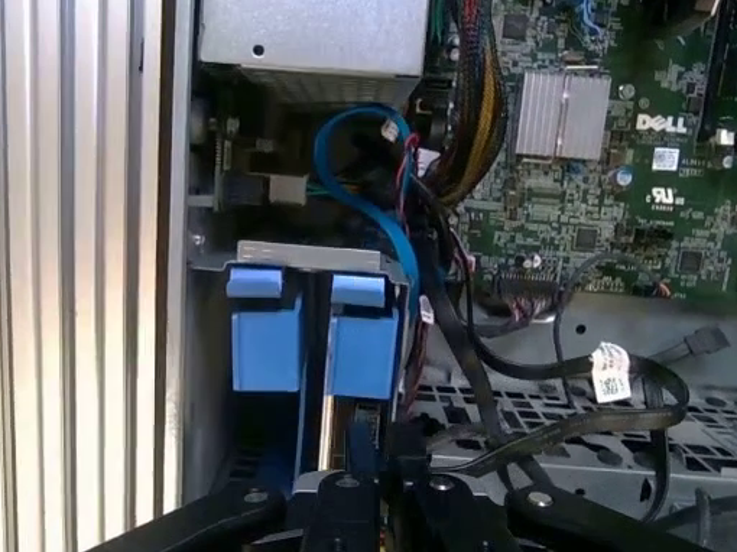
Depth estimate for the surface at [451, 84], please. (Unit: centimetres) Number only.
Answer:
29
how far is the surface at [356, 270] from the surface at [312, 101] in real life
(Unit: centimetres) Number only.
Answer:
8
Which is closer: the surface at [260, 190], the surface at [432, 255]?
Answer:
surface at [260, 190]
What depth would a depth sensor at the camera report for the surface at [312, 101], in centimetres? Number only.
Answer:
22
Give me the depth of the surface at [104, 127]. (Unit: centimetres) Number only.
Answer:
32
Estimate, in the real 3D scene, the distance from the surface at [260, 190] to the surface at [451, 84]. (Unit: centimetres) Number only.
Answer:
14
